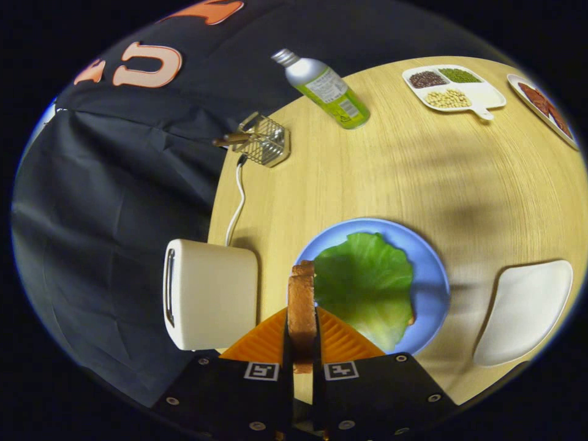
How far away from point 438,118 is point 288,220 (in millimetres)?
316

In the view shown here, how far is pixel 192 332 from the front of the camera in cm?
23.4

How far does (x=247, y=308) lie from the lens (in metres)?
0.32

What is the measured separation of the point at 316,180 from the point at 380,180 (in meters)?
0.12

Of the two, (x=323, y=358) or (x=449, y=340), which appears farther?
(x=449, y=340)

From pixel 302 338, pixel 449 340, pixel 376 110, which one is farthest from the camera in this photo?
pixel 376 110

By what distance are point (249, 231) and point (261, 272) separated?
0.11 metres

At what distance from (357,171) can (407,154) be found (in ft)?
0.26

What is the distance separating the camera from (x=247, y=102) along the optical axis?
62.6 cm

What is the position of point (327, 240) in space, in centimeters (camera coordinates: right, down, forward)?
(4.4, 2.9, 25.6)

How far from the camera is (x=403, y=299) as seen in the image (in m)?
0.17

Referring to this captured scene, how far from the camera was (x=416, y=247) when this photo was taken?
0.18 m

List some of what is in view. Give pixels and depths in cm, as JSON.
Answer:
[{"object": "leafy greens", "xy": [365, 286], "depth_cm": 19.9}, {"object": "blue plate", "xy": [432, 275], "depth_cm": 15.6}]

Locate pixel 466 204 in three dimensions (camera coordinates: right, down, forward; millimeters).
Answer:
(187, -22, 159)

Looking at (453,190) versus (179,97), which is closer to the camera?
(453,190)

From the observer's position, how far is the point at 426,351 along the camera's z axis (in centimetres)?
14.1

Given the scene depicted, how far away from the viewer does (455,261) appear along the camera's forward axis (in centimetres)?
15.7

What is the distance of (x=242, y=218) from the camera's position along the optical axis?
472 millimetres
